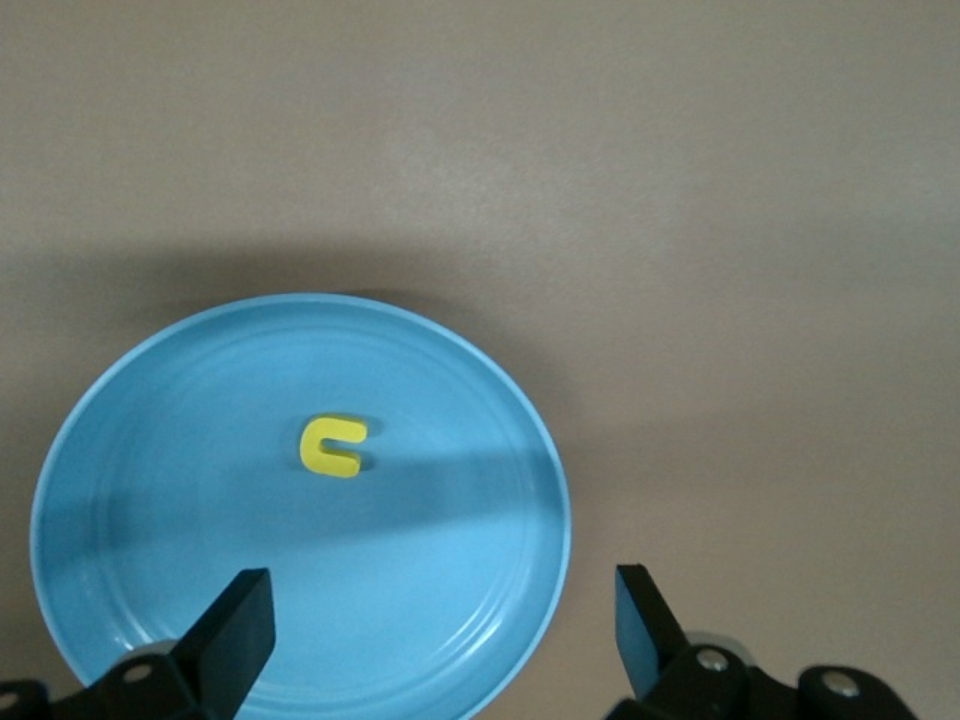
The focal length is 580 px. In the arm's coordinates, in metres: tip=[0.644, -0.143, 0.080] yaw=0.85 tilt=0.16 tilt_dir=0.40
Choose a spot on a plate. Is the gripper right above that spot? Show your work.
Plate: pixel (417, 569)
Where the gripper would land: (429, 474)
Error right in the picture ≈ -0.007 m
Error up in the picture ≈ -0.042 m
Picture right, in the arm's axes = (cos(yaw), sin(yaw)) = (cos(0.85), sin(0.85)) = (0.660, 0.751)
Picture up, in the arm's axes = (-sin(yaw), cos(yaw)) = (-0.751, 0.660)
Move = error right * picture right + error up * picture up = -0.007 * (0.660, 0.751) + (-0.042) * (-0.751, 0.660) = (0.027, -0.033) m
Goal = tip + move = (0.644, -0.143) + (0.027, -0.033) = (0.671, -0.176) m
Distance to move = sqrt(0.027^2 + (-0.033)^2) = 0.043 m
Lined up (within 0.02 m)? 0.043 >= 0.02, so no
